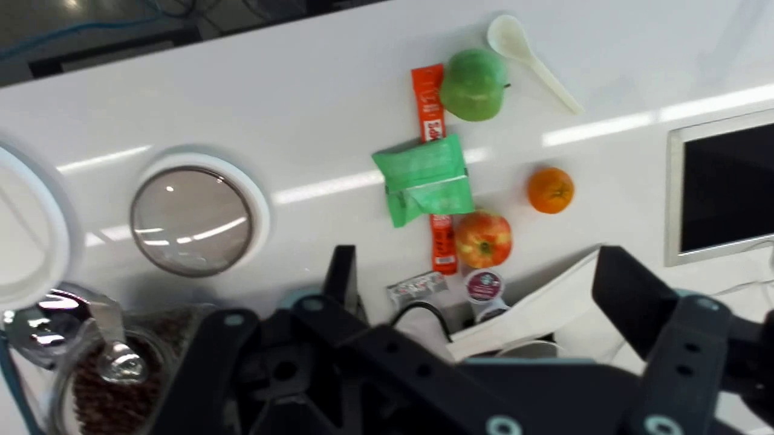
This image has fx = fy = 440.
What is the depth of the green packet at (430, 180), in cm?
49.8
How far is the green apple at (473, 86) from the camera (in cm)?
43.4
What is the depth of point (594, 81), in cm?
49.4
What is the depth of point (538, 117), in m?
0.51
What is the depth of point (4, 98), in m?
0.47
